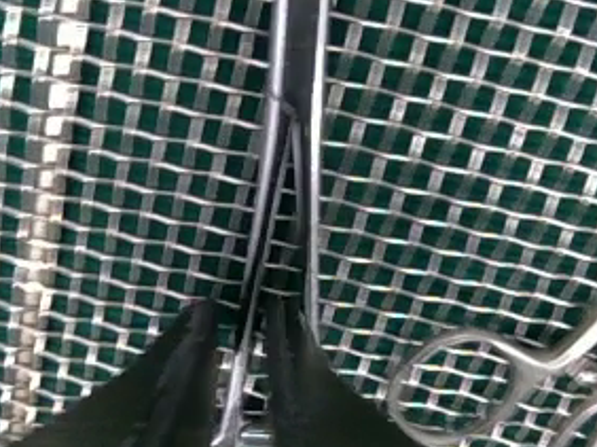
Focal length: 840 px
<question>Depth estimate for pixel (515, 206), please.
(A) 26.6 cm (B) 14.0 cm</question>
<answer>B</answer>
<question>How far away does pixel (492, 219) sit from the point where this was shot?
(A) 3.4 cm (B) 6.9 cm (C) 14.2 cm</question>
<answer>C</answer>
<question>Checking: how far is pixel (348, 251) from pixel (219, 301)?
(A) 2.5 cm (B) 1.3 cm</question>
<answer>A</answer>
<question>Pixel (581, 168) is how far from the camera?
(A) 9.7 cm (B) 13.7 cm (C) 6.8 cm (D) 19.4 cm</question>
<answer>B</answer>
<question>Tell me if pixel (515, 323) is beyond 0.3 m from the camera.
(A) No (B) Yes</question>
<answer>A</answer>
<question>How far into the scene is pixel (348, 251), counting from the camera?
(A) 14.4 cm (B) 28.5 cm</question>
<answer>A</answer>
